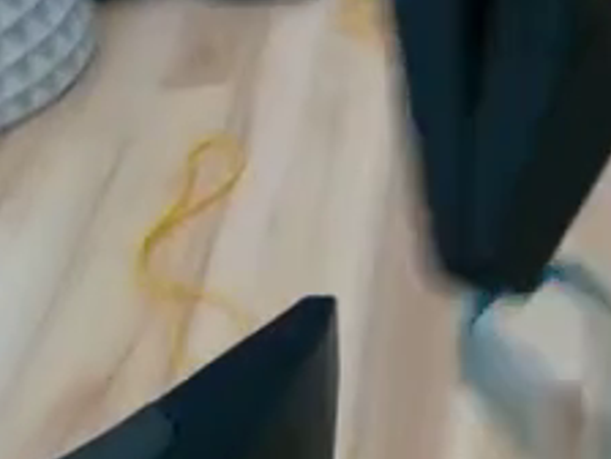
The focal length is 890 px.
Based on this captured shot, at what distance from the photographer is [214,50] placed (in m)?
0.500

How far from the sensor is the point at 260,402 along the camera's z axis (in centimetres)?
7.8

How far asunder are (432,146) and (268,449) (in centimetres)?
4.7

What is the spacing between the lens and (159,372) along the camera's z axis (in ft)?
1.177

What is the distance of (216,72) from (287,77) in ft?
0.152

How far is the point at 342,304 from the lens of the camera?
349mm

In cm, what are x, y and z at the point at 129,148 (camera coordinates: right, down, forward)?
(-8.9, -4.2, 46.4)

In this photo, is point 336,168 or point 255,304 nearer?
point 255,304

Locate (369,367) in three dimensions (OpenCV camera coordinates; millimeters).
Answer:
(24, 50, 326)

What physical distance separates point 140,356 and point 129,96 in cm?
18.1

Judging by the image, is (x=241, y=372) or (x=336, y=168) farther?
(x=336, y=168)

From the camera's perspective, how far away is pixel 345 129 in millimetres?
418

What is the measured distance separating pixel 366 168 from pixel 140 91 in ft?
0.531

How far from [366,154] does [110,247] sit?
4.92 inches

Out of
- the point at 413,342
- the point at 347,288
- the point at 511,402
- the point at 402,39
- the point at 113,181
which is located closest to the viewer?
the point at 402,39

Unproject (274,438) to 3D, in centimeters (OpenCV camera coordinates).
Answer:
(-0.2, 1.7, 7.5)

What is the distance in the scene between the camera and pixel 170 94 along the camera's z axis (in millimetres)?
485

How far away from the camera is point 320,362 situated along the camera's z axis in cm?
9.2

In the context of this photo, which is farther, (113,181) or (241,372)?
(113,181)

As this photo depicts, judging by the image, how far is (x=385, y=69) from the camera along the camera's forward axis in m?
0.438

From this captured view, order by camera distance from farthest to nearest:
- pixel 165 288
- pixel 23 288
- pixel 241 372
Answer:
1. pixel 23 288
2. pixel 165 288
3. pixel 241 372

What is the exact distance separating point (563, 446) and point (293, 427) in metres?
0.220

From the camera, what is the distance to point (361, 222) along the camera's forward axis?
1.230 ft
